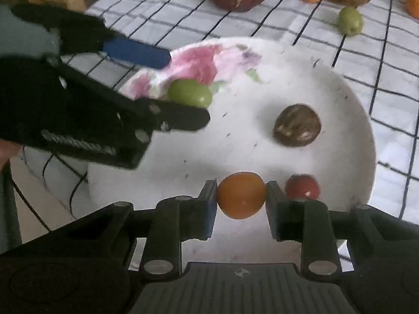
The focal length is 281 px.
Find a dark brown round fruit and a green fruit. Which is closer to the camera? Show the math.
Dark brown round fruit: pixel (296, 126), depth: about 19.4 cm
Green fruit: pixel (189, 92), depth: about 21.6 cm
Depths: 19.4 < 21.6
Closer to the camera: dark brown round fruit
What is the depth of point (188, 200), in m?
0.099
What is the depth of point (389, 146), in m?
0.205
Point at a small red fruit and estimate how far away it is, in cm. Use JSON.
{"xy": [303, 187], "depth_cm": 16.8}
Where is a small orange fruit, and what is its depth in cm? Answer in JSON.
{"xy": [241, 195], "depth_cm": 13.0}
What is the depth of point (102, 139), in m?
0.115
